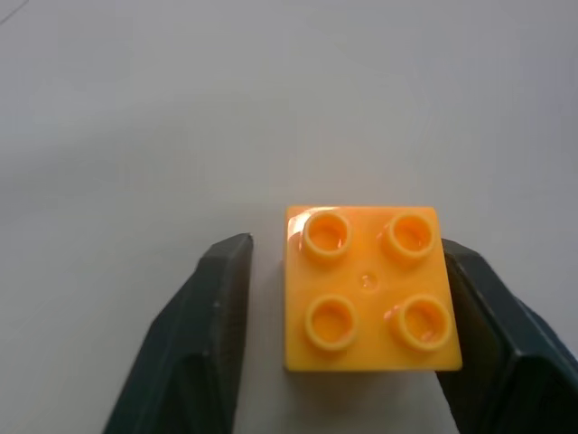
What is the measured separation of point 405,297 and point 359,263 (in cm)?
1.2

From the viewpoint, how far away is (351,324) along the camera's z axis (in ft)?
0.220

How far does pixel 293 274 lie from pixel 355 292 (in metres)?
0.014

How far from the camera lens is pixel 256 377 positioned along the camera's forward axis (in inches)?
3.37

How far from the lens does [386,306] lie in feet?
0.237

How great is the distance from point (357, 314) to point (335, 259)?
0.012 meters

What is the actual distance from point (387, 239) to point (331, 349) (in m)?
0.025

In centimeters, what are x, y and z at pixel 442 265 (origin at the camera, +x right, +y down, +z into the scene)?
(3.3, 1.0, 7.6)

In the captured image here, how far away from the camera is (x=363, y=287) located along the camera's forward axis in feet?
0.244

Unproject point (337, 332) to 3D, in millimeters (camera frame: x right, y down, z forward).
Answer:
(10, 23, 71)

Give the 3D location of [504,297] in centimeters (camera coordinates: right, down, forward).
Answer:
(4.1, 1.5, 6.7)

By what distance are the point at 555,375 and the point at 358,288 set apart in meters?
0.035

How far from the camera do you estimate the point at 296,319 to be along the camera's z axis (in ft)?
0.239

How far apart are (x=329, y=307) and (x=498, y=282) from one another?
0.114 feet

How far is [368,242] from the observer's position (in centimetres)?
7.7

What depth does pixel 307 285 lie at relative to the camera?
0.076 metres

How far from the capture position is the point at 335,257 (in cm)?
7.4

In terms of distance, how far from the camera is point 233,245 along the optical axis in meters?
0.090
